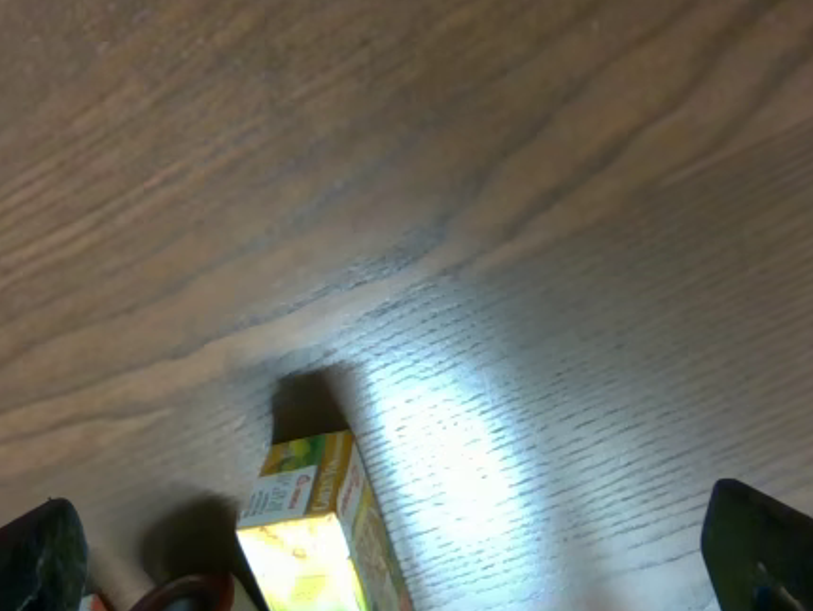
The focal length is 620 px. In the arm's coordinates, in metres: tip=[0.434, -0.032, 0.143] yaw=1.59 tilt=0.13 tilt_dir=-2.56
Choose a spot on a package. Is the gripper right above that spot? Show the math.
Package: at (312, 528)
Where the gripper would land: (408, 286)
Offset right in the image ≈ -0.030 m
Offset up in the image ≈ -0.074 m
Image right, in the arm's axes = (cos(yaw), sin(yaw)) = (cos(1.59), sin(1.59)) = (-0.019, 1.000)
Image up, in the arm's axes = (-sin(yaw), cos(yaw)) = (-1.000, -0.019)
Move = offset right × image right + offset up × image up = -0.030 × (-0.019, 1.000) + (-0.074) × (-1.000, -0.019) = (0.075, -0.029) m
New position = tip + move = (0.434, -0.032) + (0.075, -0.029) = (0.509, -0.061) m
Length of the move = √(0.075² + (-0.029)²) = 0.080 m
Lined up (within 0.02 m)? 0.080 ≥ 0.02, so no
